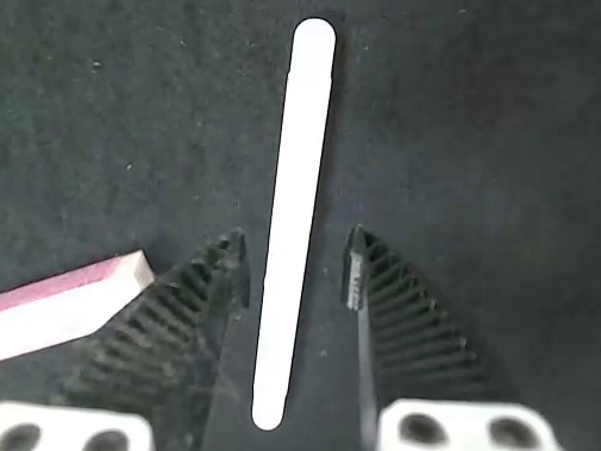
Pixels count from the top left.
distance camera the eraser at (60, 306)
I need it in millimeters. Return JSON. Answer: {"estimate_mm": 169}
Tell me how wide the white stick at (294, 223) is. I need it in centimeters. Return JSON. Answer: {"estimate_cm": 1.3}
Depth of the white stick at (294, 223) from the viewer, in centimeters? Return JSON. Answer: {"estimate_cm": 16.7}
